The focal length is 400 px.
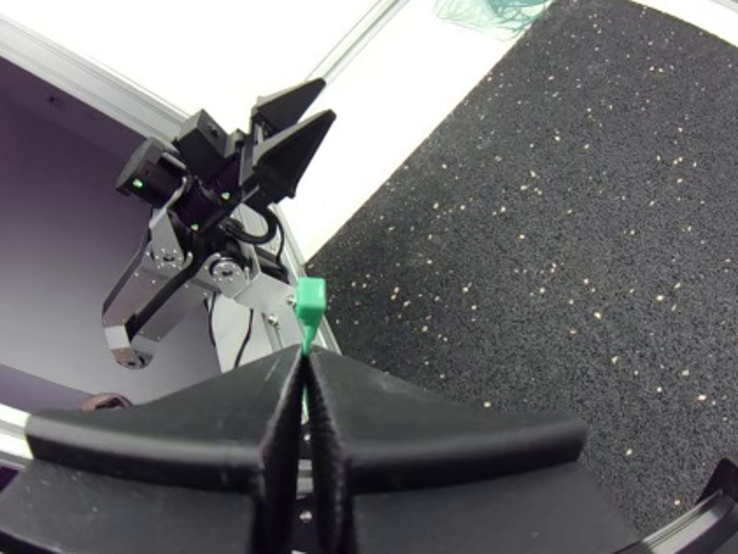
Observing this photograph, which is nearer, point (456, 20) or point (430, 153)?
point (430, 153)

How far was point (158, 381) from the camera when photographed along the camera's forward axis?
1501 mm

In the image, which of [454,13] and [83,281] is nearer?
[454,13]

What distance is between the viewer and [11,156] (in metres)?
1.440

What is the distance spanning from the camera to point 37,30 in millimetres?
412

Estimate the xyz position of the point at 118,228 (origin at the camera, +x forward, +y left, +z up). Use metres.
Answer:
(1.907, 1.396, 0.257)

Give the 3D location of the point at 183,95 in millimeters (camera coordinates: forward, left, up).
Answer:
(666, 359, 359)

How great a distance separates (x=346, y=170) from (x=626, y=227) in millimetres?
420

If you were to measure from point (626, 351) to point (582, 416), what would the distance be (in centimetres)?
6.2

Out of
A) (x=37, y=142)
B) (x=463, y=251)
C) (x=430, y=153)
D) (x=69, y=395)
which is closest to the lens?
(x=463, y=251)

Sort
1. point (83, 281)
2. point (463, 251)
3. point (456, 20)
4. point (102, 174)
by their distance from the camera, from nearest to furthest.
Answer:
point (463, 251)
point (456, 20)
point (83, 281)
point (102, 174)

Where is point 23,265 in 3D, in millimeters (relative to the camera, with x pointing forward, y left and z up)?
(1225, 1451, 20)

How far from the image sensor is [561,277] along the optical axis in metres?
0.332

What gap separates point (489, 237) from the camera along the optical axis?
0.395 m

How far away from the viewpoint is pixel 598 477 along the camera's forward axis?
0.249 meters

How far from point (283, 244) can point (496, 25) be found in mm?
450

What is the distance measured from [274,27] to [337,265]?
0.506 m

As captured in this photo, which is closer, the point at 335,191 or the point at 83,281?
the point at 335,191

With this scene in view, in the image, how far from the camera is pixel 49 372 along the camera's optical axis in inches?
42.75

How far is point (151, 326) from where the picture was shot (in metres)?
0.439

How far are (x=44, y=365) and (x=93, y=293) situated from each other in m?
0.495

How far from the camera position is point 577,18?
1.280ft

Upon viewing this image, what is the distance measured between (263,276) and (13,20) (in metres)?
0.656
